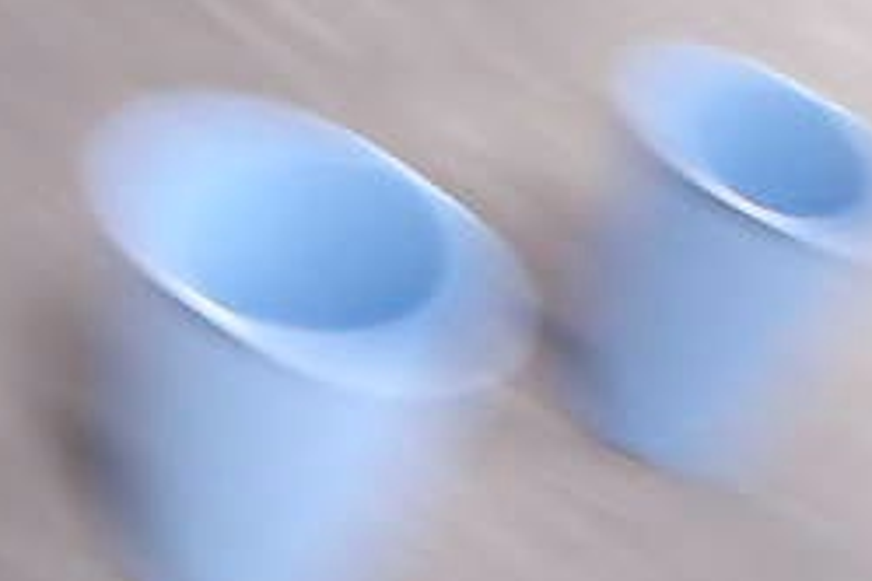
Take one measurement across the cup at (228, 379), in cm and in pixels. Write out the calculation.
Actual size ≈ 12.6 cm
Edges: (123, 556), (369, 144)
Apparent size = √((369 − 123)² + (556 − 144)²) = 480 px
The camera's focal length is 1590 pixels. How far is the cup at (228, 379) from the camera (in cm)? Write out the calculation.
Depth = focal length × actual size ÷ apparent size = 1590 × 12.6 ÷ 480 = 41.7 cm
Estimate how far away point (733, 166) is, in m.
0.490
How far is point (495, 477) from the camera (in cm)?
48.3
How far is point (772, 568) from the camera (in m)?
0.499
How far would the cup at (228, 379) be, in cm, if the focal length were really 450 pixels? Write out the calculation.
Depth = focal length × actual size ÷ apparent size = 450 × 12.6 ÷ 480 = 11.8 cm
